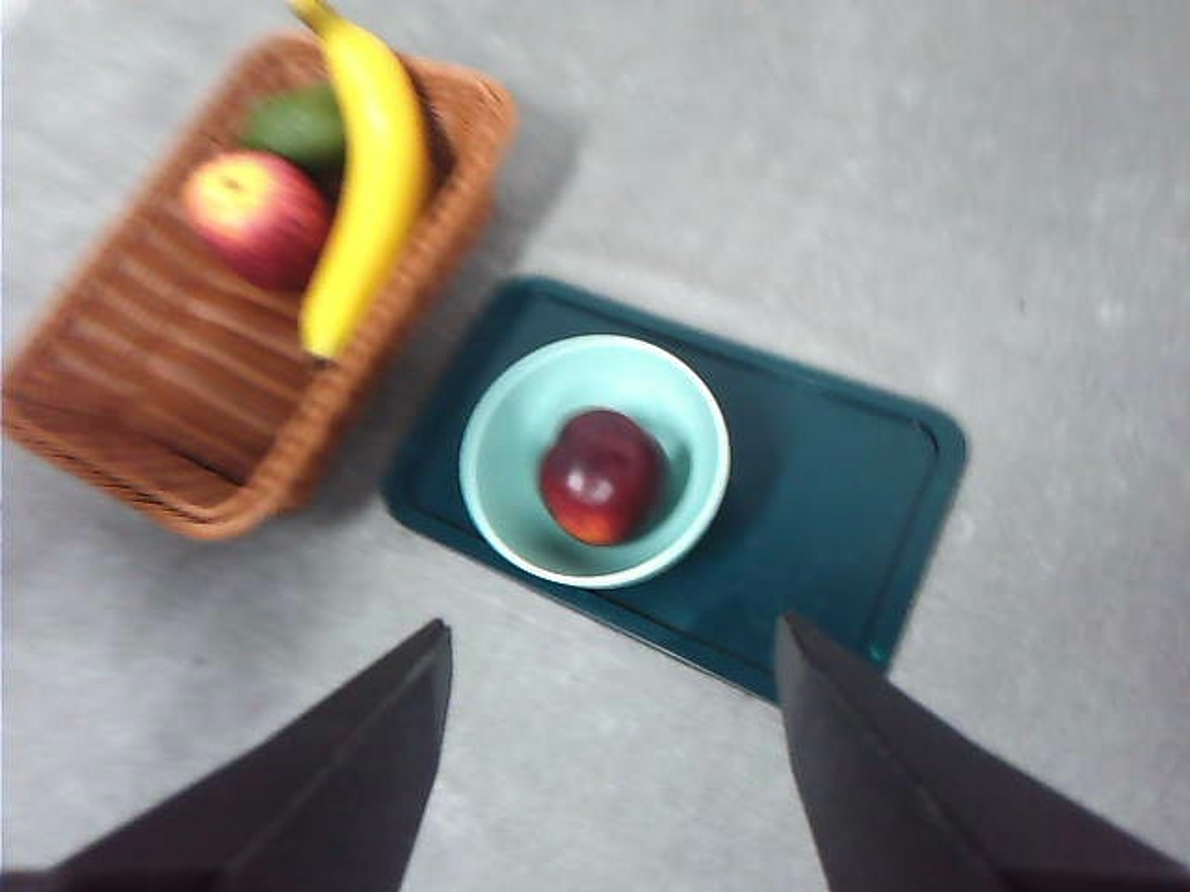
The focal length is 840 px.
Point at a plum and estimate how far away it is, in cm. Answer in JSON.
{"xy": [601, 474], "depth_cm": 37.1}
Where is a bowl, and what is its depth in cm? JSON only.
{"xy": [499, 487], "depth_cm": 39.6}
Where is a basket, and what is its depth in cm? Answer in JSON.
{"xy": [168, 400], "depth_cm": 48.9}
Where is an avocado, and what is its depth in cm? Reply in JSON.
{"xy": [298, 129], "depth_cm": 48.7}
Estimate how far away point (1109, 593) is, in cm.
37.0
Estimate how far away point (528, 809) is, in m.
0.374
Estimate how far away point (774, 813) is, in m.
0.357
